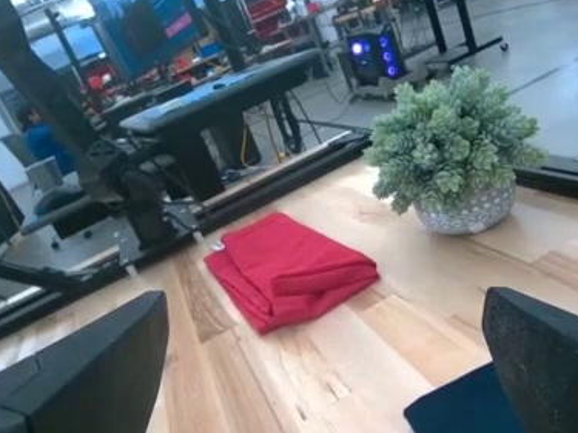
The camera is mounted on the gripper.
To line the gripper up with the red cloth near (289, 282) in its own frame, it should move 0.2 cm to the left and 16.0 cm down.
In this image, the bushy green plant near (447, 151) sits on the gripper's right.
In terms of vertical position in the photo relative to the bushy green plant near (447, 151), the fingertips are further down.
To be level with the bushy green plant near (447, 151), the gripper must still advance 30.0 cm.
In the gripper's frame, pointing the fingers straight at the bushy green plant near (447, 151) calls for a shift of 12.4 cm to the right and 3.3 cm down.
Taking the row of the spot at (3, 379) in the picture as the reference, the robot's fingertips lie above it.
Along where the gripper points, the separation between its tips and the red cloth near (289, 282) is 31.7 cm.
